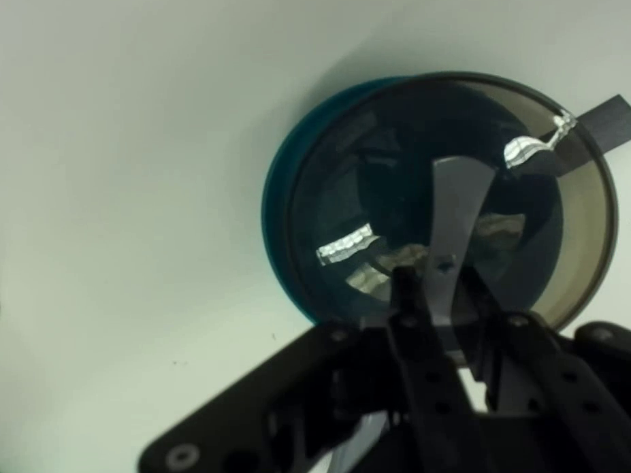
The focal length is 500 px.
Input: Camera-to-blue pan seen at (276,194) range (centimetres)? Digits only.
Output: 19.5
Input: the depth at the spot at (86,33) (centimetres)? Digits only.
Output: 21.8
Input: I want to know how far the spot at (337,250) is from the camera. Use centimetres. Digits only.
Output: 19.0
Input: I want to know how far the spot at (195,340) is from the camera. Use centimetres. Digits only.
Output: 26.4
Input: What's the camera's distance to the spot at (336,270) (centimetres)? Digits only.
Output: 19.4
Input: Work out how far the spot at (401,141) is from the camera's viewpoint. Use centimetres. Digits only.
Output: 17.3
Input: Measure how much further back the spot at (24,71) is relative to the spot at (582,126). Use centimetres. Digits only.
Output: 6.1
